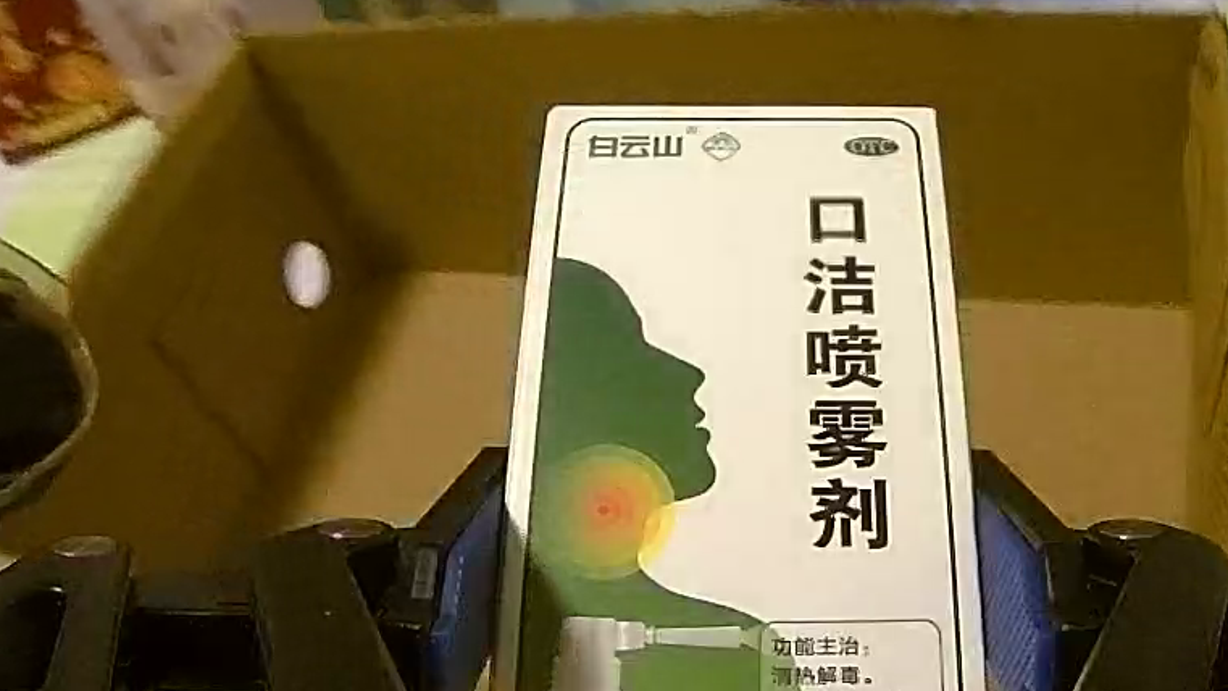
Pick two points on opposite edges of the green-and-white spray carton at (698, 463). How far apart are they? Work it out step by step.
Physical span ≈ 5.0 cm
Opposite edges: (507, 462), (970, 465)
Span in pixels = √((970 - 507)² + (465 - 462)²) = 463 px
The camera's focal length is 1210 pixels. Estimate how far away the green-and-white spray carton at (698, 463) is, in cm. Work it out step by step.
Depth = focal length · physical span / span in pixels = 1210 · 5.0 / 463 = 13.1 cm
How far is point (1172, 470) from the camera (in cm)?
35.8
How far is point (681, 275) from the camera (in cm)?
14.1
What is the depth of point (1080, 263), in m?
0.39
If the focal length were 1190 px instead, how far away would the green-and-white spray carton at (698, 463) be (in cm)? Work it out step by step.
Depth = focal length · physical span / span in pixels = 1190 · 5.0 / 463 = 12.9 cm
